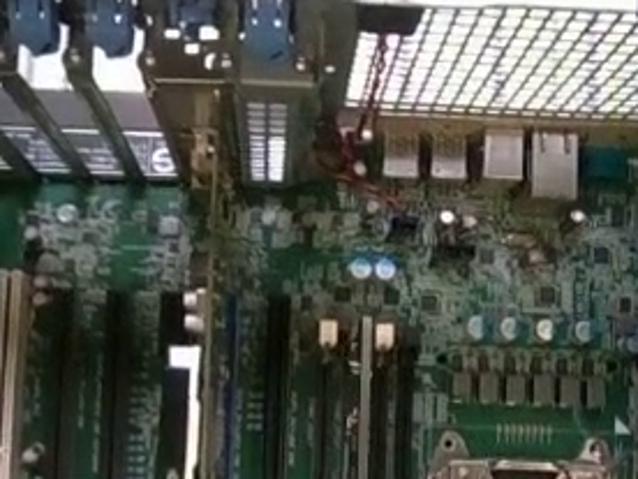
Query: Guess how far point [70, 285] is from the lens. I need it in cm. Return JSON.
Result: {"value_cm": 34.9}
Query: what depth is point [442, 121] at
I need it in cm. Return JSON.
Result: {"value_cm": 33.6}
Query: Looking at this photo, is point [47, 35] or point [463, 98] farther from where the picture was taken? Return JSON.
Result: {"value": "point [463, 98]"}
